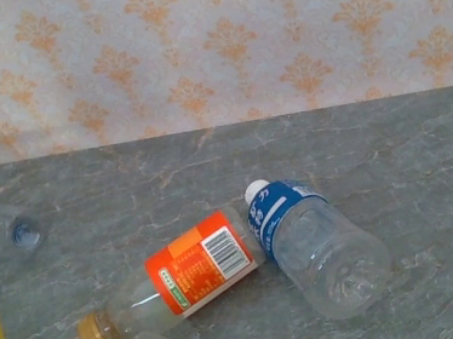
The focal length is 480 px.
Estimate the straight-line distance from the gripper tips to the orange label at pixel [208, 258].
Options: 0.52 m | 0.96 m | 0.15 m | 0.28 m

0.28 m

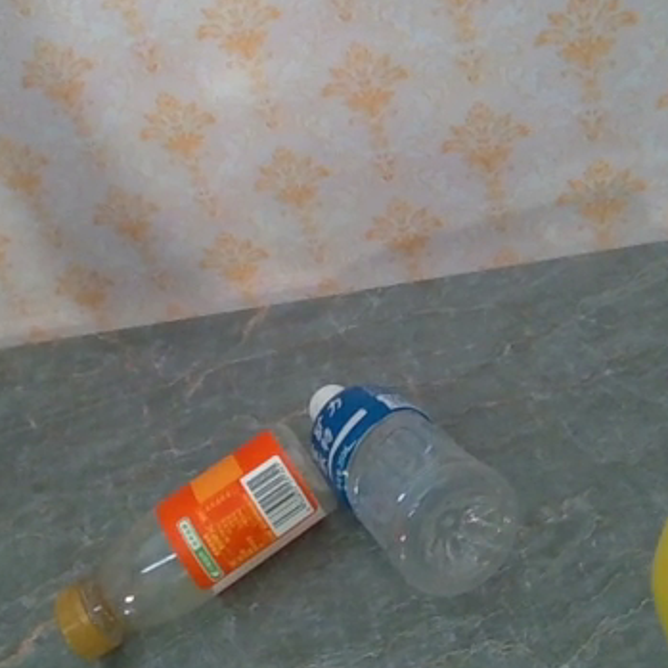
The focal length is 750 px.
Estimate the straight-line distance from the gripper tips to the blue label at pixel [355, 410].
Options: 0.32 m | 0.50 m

0.32 m

